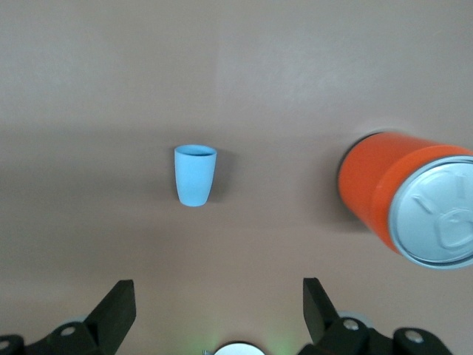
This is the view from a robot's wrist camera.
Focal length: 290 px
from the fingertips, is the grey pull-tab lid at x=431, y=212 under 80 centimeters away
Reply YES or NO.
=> YES.
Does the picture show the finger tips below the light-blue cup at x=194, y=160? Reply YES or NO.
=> YES.
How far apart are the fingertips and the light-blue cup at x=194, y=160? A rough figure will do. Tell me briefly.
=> The distance from the fingertips to the light-blue cup at x=194, y=160 is 0.37 meters.
